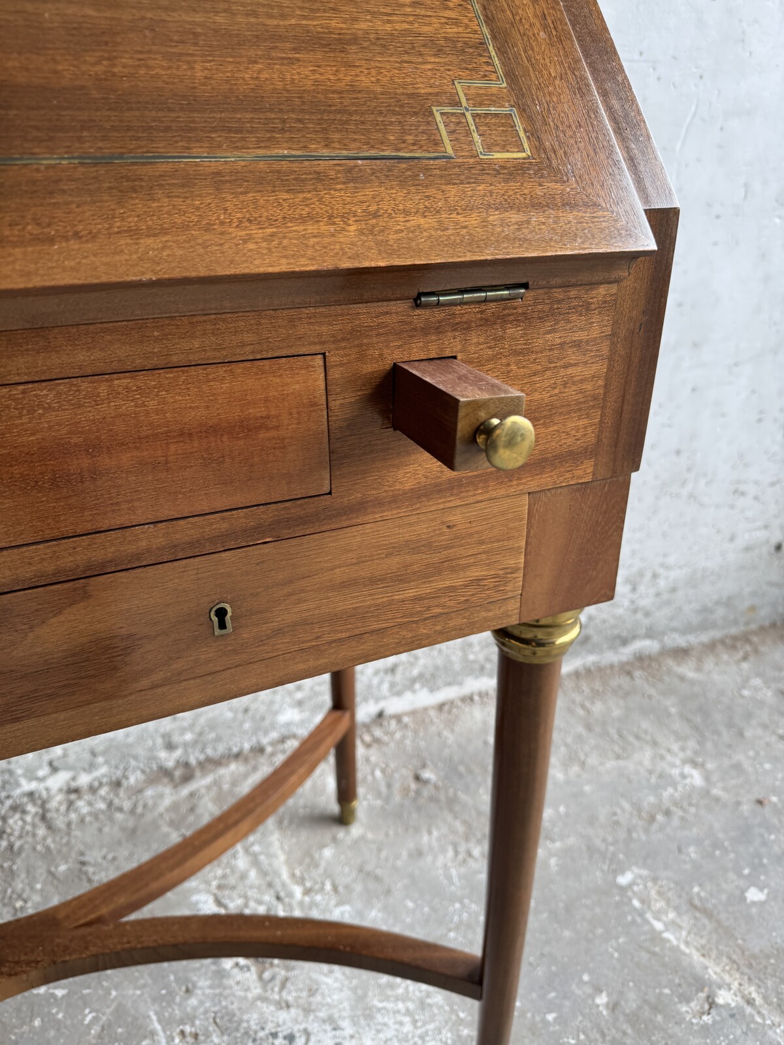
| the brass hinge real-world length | 5.9 centimetres. |
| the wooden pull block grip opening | 4.6 centimetres. |
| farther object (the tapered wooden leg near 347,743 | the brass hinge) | The tapered wooden leg. |
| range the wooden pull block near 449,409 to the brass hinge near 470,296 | 8.7 centimetres. |
